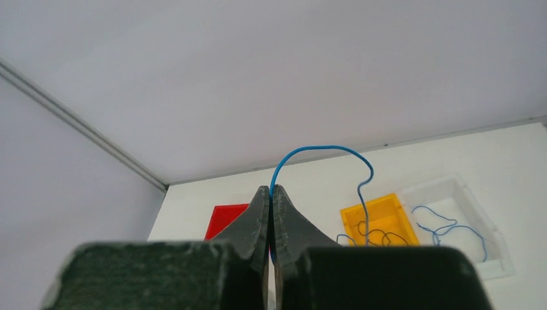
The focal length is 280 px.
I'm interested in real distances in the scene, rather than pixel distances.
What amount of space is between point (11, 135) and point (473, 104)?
1106mm

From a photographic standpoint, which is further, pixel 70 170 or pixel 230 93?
pixel 70 170

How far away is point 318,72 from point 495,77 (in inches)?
14.04

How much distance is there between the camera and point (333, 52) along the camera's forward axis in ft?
1.846

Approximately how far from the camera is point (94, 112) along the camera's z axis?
0.802m

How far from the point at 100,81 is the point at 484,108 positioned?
36.37 inches

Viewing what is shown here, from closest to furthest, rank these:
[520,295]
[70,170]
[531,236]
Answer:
[520,295] → [531,236] → [70,170]

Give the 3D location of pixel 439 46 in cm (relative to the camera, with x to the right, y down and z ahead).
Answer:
(31.5, -21.1, 52.5)

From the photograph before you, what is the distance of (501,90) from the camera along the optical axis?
22.88 inches

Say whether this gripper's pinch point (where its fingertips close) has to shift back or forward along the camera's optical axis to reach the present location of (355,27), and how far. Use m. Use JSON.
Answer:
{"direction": "forward", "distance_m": 0.368}

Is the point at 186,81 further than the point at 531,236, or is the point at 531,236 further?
the point at 186,81

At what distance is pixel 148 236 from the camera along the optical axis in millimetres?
1008

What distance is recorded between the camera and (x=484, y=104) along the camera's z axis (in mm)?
616

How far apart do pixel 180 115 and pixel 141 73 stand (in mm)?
145

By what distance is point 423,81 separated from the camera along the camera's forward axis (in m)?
0.589

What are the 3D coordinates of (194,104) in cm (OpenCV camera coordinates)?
(-20.8, -13.7, 72.6)

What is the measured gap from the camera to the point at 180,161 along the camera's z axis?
3.101 feet

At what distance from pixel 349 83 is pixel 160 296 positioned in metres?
0.638

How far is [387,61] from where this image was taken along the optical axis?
0.562m

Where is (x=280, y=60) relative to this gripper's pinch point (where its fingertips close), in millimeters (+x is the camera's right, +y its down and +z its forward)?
(16, -224, 442)

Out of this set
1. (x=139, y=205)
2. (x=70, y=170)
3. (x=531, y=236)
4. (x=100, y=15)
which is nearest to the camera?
(x=531, y=236)

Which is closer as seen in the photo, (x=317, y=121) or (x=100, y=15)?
(x=100, y=15)

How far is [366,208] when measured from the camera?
58.9 centimetres

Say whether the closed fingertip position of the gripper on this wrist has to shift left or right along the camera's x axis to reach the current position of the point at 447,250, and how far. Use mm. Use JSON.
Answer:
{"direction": "right", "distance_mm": 22}

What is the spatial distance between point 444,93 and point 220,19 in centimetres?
49.9

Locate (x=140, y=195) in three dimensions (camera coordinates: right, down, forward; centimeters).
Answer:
(-48.4, 13.7, 100.8)

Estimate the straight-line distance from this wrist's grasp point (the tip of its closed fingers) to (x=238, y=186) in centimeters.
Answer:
75.7
